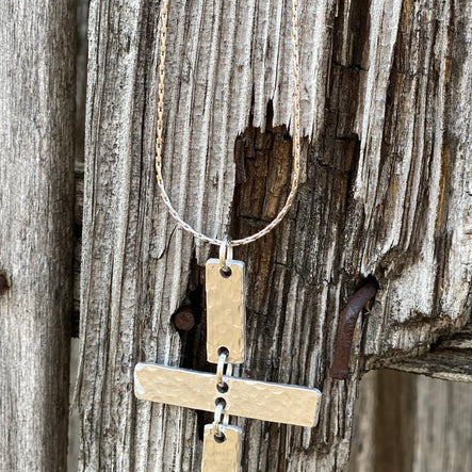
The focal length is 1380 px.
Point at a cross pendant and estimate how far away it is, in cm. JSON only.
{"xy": [224, 407], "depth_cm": 31.5}
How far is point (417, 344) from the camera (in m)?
0.32
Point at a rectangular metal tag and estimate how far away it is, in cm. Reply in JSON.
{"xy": [237, 394], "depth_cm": 31.4}
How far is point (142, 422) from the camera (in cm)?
32.9
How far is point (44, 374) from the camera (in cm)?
33.4
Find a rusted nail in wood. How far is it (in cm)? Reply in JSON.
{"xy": [350, 328], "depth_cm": 31.2}
